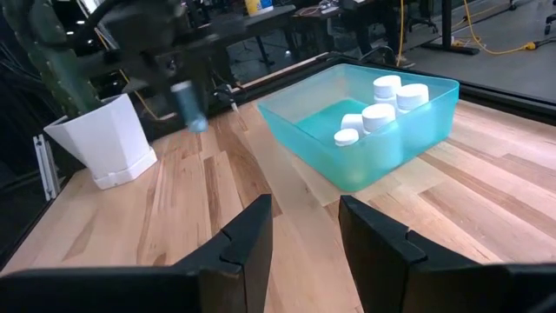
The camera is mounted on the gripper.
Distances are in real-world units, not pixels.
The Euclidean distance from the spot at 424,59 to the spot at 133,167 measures 3.429 meters.
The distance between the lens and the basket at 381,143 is 0.307 meters.
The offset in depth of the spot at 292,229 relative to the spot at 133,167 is -0.228 meters.
